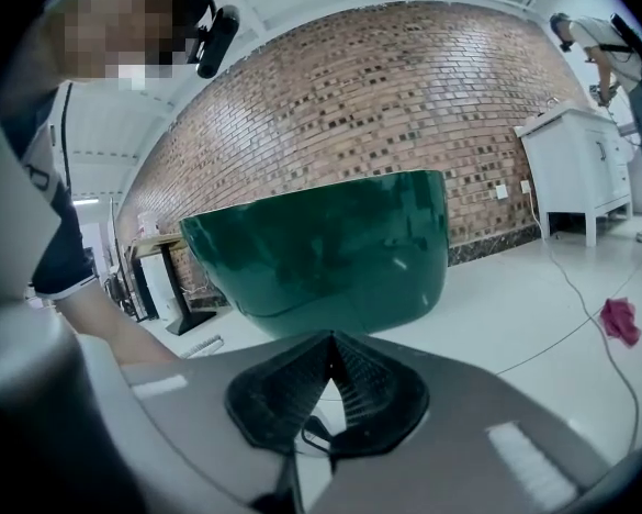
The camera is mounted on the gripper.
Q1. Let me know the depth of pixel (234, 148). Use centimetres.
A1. About 117.4 cm.

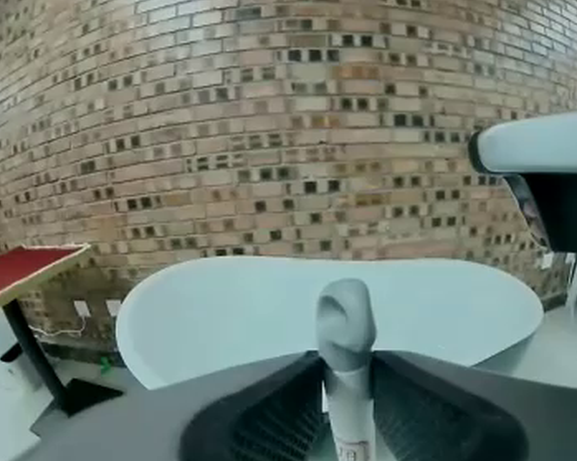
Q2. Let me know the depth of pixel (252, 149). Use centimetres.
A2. About 89.8 cm.

